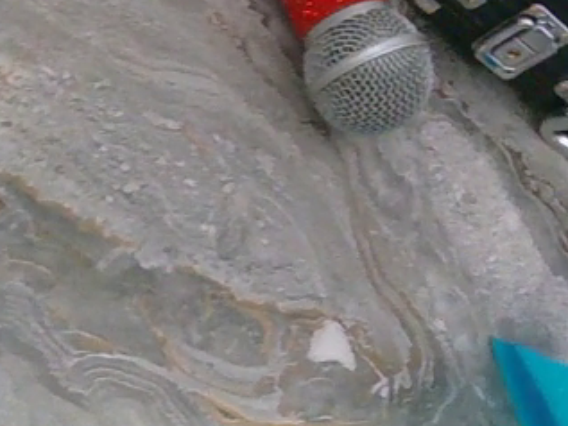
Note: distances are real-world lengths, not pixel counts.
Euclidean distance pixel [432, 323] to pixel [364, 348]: 39mm
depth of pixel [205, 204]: 259mm
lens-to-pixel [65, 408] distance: 214mm
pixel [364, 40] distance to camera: 262mm
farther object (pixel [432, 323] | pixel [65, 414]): Pixel [432, 323]
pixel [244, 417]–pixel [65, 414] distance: 62mm
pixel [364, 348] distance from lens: 278mm
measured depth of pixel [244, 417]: 244mm
